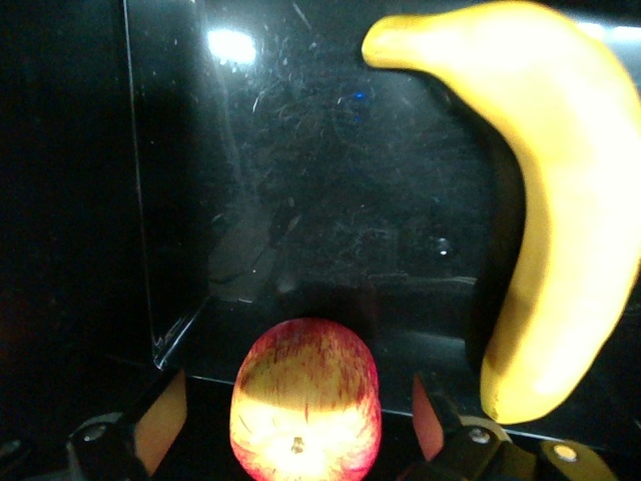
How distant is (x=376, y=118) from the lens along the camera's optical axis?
163mm

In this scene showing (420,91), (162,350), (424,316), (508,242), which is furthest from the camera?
(162,350)

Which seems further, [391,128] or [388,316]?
[388,316]

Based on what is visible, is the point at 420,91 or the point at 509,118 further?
the point at 420,91

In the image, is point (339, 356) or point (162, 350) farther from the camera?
point (162, 350)

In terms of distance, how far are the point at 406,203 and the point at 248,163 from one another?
0.074m

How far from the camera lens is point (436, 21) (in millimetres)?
131

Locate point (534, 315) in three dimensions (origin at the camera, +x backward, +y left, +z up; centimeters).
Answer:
(-15.5, -8.5, -2.8)

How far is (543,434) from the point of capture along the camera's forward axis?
222 millimetres

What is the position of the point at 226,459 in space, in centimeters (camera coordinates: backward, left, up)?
(-19.6, 4.9, -10.9)

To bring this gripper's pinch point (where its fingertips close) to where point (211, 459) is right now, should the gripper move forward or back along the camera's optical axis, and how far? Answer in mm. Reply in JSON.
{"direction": "forward", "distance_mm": 30}

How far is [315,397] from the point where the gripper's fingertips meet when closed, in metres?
0.015

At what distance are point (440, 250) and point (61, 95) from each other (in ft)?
0.542

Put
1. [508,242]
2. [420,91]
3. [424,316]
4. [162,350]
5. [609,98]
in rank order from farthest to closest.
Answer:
[162,350]
[424,316]
[508,242]
[420,91]
[609,98]

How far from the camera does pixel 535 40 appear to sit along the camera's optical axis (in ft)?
0.391

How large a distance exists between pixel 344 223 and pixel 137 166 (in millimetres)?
102

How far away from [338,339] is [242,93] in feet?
0.382

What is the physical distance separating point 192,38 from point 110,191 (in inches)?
2.94

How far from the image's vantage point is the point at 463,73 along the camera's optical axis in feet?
0.429

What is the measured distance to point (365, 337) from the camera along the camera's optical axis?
0.684 ft

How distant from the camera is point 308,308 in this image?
206 millimetres

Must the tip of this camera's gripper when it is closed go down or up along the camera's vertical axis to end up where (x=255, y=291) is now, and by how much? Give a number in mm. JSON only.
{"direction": "up", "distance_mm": 38}

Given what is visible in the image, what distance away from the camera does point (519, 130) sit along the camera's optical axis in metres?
0.131

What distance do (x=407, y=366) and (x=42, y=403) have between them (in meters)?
0.169

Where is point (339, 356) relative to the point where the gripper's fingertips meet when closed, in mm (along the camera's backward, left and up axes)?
(-5, -17, 14)

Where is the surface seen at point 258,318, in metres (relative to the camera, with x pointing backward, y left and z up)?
(-0.212, 0.035, -0.040)

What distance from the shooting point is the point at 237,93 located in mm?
166
